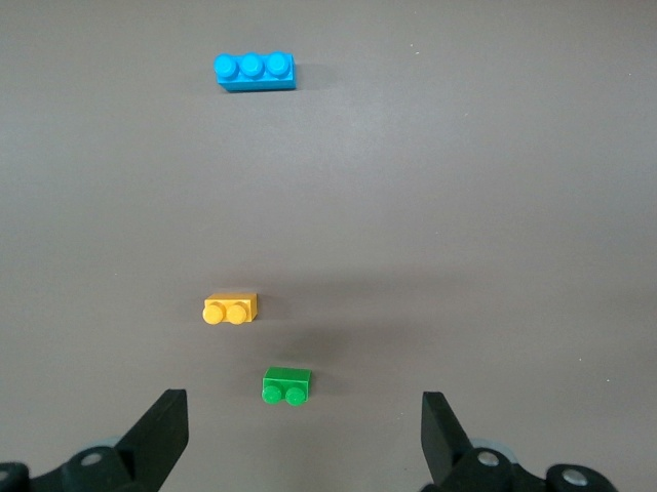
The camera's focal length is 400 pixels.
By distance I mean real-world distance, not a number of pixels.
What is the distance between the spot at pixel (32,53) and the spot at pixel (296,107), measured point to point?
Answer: approximately 35.6 cm
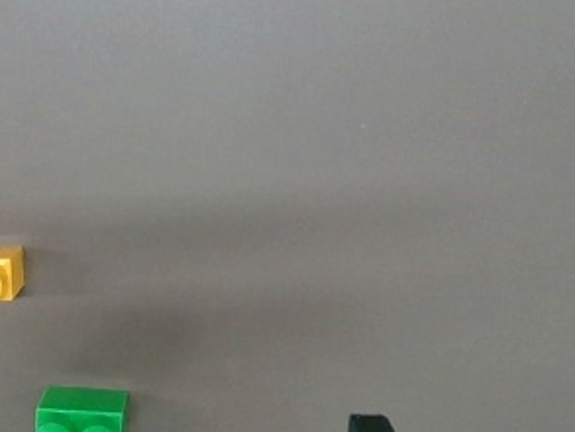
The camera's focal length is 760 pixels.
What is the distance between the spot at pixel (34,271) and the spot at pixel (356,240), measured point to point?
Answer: approximately 24.1 cm
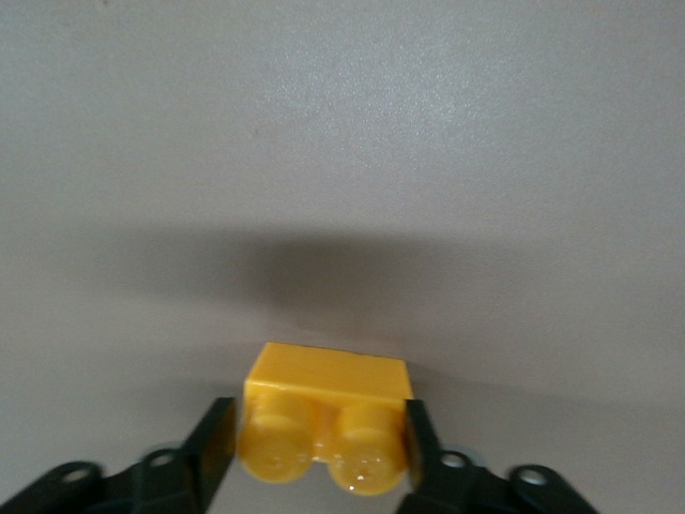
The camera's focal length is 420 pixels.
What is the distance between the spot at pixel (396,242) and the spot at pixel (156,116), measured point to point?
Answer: approximately 10.9 cm
